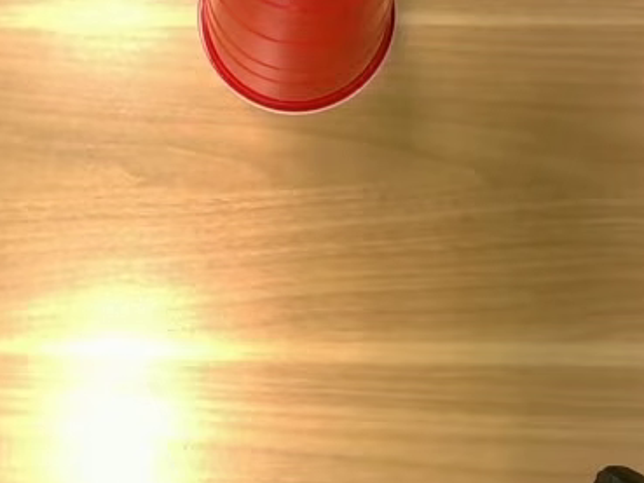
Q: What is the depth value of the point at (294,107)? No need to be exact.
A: 0.33 m
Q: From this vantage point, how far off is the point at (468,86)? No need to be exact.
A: 0.35 m
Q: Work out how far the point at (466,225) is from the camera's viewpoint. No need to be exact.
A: 0.35 m
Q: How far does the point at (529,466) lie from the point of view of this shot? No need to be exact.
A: 0.35 m
